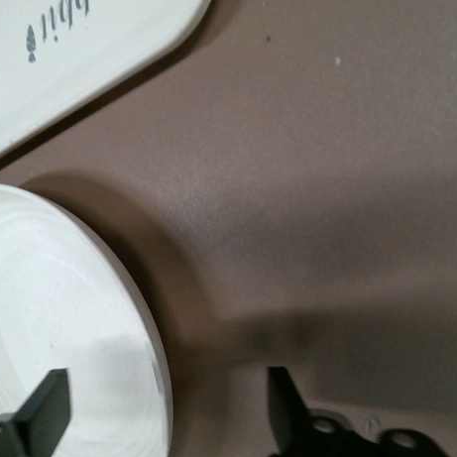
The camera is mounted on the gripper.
As the gripper's camera sees it, which way, up or down, to aim at the tray @ (4, 80)? Up
How far laterally do the gripper fingers have to travel to be aligned with the plate @ (24, 308)? Round it. 9 centimetres left
Estimate the left/right move needed to align the gripper with the tray @ (4, 80). Round it. 9 centimetres left
tcp to the plate @ (24, 308) along the approach axis, how far
Round it. 7 centimetres
